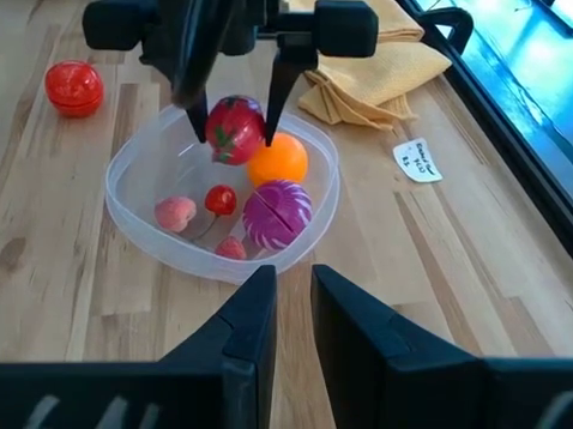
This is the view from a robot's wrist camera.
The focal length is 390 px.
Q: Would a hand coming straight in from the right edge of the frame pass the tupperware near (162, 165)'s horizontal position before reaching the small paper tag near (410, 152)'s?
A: no
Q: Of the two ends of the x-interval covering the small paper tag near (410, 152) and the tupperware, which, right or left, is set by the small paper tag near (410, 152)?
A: right
